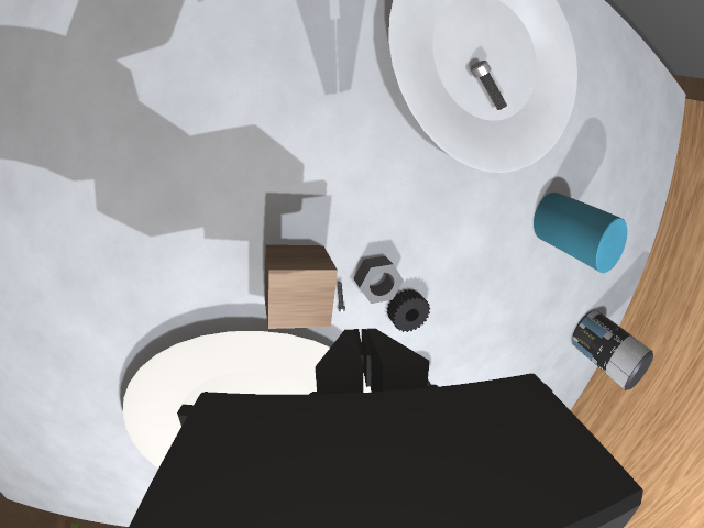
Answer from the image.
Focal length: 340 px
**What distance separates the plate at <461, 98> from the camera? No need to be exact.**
roughly 23 cm

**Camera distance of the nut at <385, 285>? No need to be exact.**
roughly 28 cm

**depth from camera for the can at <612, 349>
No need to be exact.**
roughly 35 cm

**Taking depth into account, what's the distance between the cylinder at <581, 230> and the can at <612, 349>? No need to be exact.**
roughly 23 cm

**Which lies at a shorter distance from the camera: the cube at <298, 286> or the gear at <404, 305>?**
the cube

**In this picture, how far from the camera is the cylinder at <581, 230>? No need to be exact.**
roughly 25 cm

